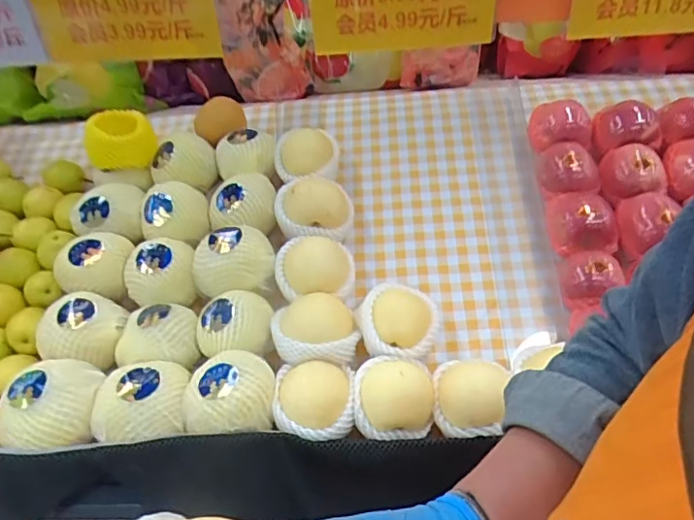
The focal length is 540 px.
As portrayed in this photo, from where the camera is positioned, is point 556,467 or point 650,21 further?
point 650,21

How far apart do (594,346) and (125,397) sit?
20.05 inches

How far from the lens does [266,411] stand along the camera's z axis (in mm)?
629

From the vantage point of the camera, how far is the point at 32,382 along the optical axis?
634 mm

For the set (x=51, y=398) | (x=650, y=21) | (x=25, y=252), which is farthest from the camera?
(x=650, y=21)

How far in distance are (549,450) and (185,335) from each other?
0.508 metres

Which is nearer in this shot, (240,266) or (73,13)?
(240,266)

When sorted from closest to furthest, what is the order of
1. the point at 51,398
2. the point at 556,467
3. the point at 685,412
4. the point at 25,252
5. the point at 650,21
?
the point at 685,412 < the point at 556,467 < the point at 51,398 < the point at 25,252 < the point at 650,21

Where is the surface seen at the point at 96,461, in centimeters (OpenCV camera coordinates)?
(-29.8, 24.0, 64.6)

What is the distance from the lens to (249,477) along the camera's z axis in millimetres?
657

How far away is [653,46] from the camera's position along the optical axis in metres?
1.186

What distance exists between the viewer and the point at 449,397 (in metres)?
0.636

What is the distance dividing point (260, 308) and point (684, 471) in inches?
23.15

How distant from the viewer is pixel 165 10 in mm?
961

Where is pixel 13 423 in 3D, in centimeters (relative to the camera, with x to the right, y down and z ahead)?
(-38.3, 18.8, 62.3)

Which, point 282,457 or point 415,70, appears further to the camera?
point 415,70

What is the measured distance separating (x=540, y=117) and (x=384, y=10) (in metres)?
0.387

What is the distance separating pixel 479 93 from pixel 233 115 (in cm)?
44.5

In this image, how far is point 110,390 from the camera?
0.650 meters

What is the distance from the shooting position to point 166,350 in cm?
68.1

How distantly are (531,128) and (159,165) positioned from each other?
587 millimetres

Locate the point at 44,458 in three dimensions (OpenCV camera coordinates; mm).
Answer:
(-356, 233, 638)

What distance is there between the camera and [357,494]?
25.82 inches
